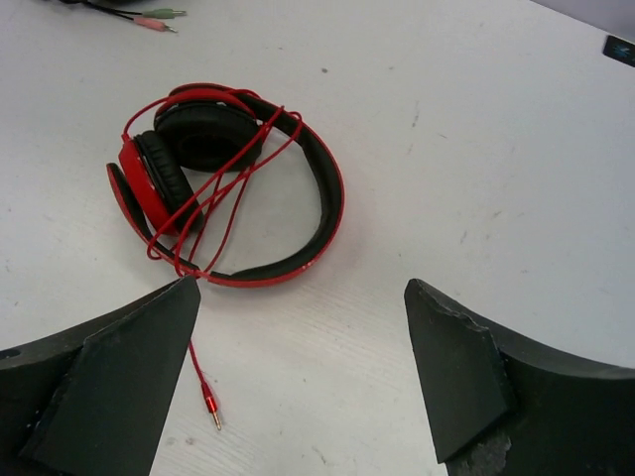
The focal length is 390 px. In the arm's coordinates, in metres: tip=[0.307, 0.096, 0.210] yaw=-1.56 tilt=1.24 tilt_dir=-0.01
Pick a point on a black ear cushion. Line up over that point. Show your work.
Black ear cushion: pixel (203, 133)
Going straight down, the gripper lands at: (298, 342)
Gap right in the picture ≈ -0.080 m
Gap up in the picture ≈ 0.155 m
Picture right, in the arm's axes = (cos(yaw), sin(yaw)) = (cos(-1.56), sin(-1.56)) = (0.011, -1.000)
Picture up, in the arm's axes = (-sin(yaw), cos(yaw)) = (1.000, 0.011)
Move = gap right × picture right + gap up × picture up = -0.080 × (0.011, -1.000) + 0.155 × (1.000, 0.011) = (0.154, 0.082) m
Target = tip + move = (0.307, 0.096) + (0.154, 0.082) = (0.461, 0.178) m
Distance to move = √(0.154² + 0.082²) = 0.174 m
Lined up before moving (within 0.02 m)? 0.174 ≥ 0.02, so no
